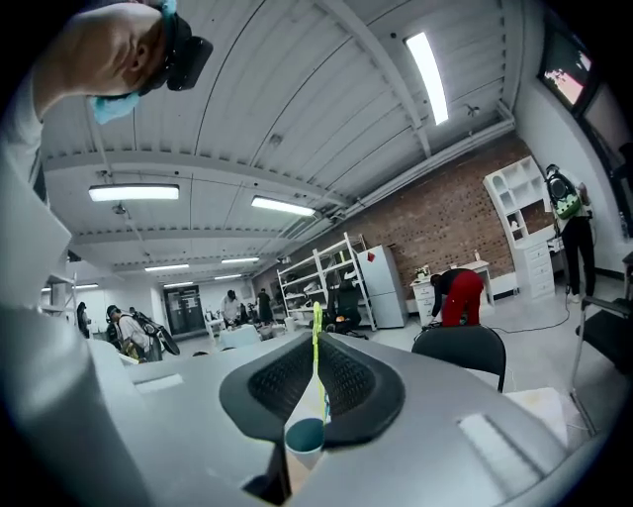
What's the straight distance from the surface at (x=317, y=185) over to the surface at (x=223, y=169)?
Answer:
5.3ft.
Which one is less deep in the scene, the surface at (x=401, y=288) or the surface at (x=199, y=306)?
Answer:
The surface at (x=401, y=288).
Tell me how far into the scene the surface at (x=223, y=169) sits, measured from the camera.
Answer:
4.9ft.
